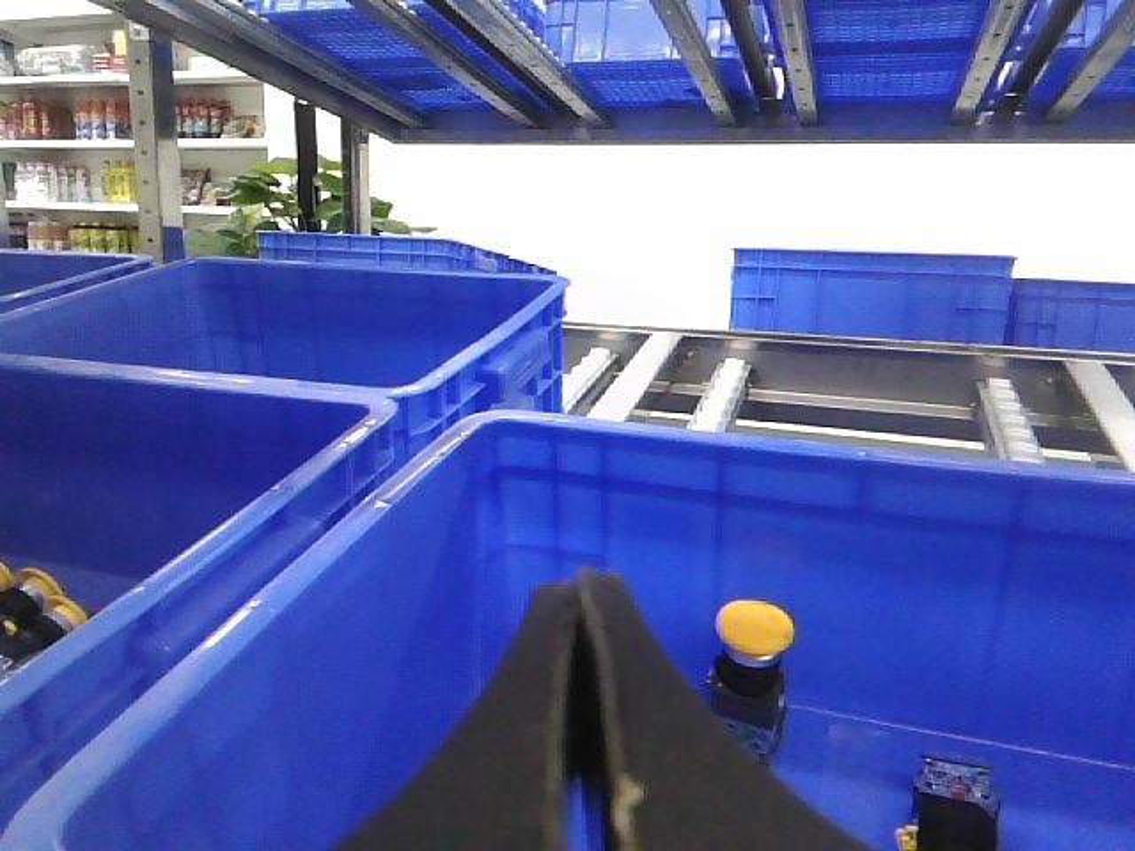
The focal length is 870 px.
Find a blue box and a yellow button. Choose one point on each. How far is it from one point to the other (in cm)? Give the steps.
Blue box: pixel (908, 296), depth ≈ 143.7 cm
Yellow button: pixel (754, 628), depth ≈ 43.8 cm
Gap in the image plane ≈ 55.2 cm
Depth gap = 143.7 − 43.8 = 99.9 cm
Total distance = √(gap in the image plane² + depth gap²) = √(55.2² + 99.9²) = 114.1 cm
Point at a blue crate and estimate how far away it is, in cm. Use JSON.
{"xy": [960, 593], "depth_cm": 44.0}
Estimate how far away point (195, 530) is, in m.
0.588
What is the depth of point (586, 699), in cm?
9.3
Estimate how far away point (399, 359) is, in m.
0.867
